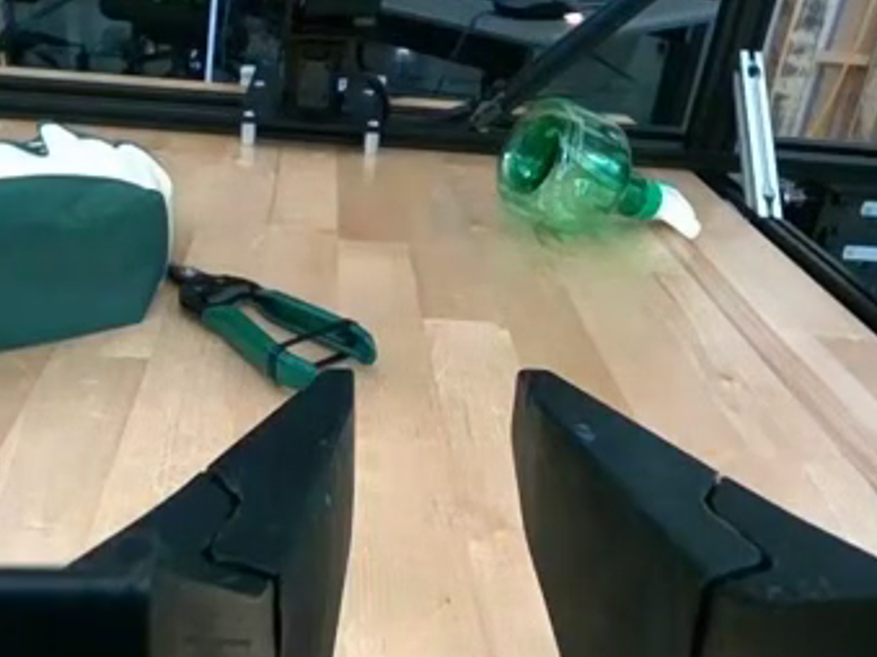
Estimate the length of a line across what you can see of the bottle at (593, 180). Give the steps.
Physical span ≈ 16.2 cm
Edge pixels: (509, 143), (700, 228)
Apparent span = sqrt((700 - 509)^2 + (228 - 143)^2) = 209 px
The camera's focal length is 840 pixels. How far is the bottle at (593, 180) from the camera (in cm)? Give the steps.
Distance from the camera = focal length * physical span / apparent span = 840 * 16.2 / 209 = 65.1 cm
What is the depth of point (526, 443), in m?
0.098
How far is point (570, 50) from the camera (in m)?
0.768
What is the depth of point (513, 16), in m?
1.071
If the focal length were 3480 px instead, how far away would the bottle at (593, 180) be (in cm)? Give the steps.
Distance from the camera = focal length * physical span / apparent span = 3480 * 16.2 / 209 = 269.7 cm
